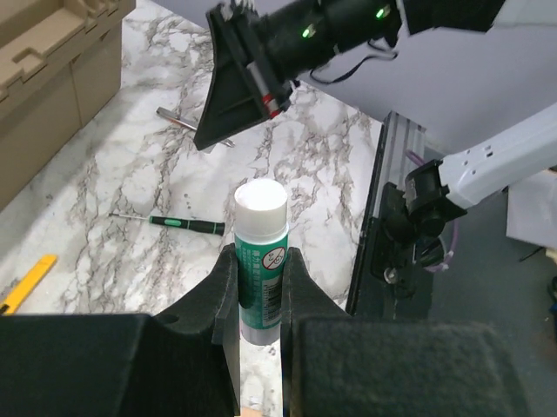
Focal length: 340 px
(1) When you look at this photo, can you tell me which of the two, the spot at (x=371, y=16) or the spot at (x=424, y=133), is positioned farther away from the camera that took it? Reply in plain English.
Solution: Of the spot at (x=371, y=16) and the spot at (x=424, y=133), the more remote from the camera is the spot at (x=424, y=133).
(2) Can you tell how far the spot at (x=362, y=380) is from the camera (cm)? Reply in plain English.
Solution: Measured from the camera, the spot at (x=362, y=380) is 2.9 centimetres away.
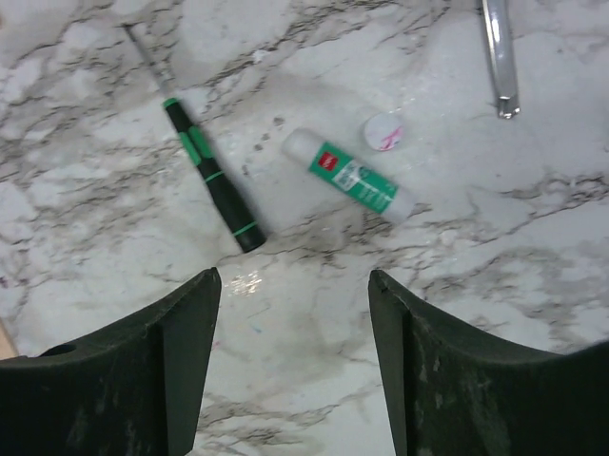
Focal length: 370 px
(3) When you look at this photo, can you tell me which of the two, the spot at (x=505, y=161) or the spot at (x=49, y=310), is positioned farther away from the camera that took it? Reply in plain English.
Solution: Of the spot at (x=505, y=161) and the spot at (x=49, y=310), the more remote from the camera is the spot at (x=49, y=310).
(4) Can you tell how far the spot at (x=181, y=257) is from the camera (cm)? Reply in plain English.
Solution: Measured from the camera, the spot at (x=181, y=257) is 24.2 centimetres away.
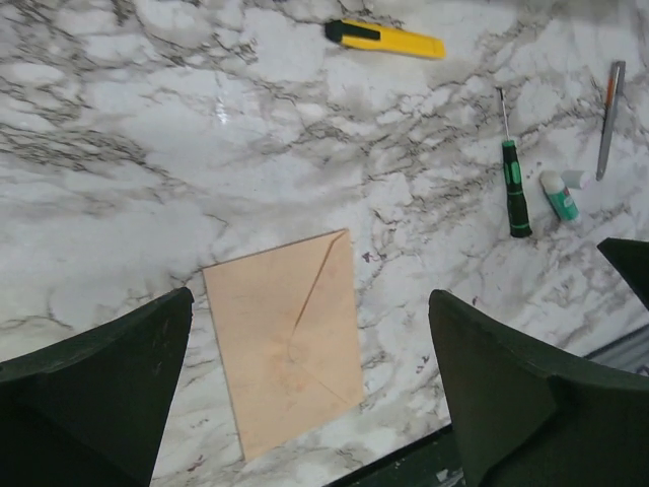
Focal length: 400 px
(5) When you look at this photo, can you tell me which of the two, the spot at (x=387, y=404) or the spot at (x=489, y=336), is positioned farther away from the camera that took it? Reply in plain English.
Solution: Of the spot at (x=387, y=404) and the spot at (x=489, y=336), the more remote from the camera is the spot at (x=387, y=404).
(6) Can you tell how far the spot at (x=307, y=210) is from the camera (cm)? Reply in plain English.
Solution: Measured from the camera, the spot at (x=307, y=210) is 28.5 centimetres away.
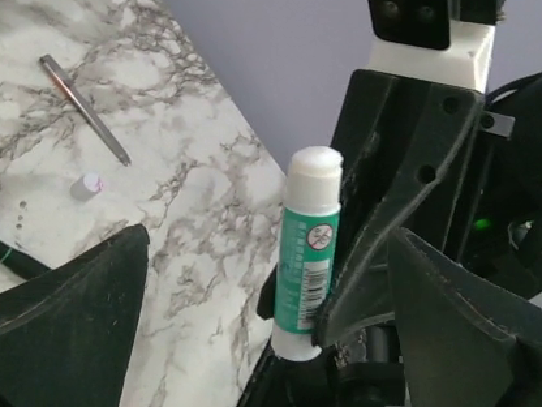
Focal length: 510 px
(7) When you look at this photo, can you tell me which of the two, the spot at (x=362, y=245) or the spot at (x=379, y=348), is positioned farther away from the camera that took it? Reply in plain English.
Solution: Of the spot at (x=362, y=245) and the spot at (x=379, y=348), the more remote from the camera is the spot at (x=379, y=348).
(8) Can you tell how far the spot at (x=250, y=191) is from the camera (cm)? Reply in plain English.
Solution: Measured from the camera, the spot at (x=250, y=191) is 68.2 centimetres away.
